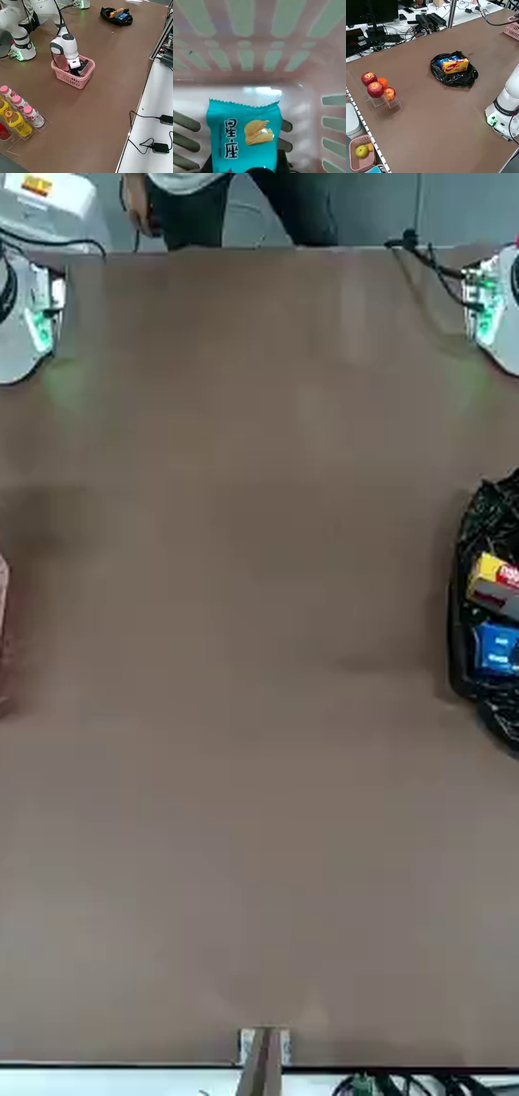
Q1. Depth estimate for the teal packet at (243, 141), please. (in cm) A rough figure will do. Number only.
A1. 12

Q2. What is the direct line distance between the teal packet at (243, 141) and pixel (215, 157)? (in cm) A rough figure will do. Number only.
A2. 2

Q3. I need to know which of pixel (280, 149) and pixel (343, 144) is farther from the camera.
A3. pixel (280, 149)

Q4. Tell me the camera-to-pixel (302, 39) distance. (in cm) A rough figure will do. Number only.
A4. 9

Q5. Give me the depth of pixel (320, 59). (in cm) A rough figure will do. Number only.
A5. 11

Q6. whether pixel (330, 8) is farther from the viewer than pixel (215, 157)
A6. No.

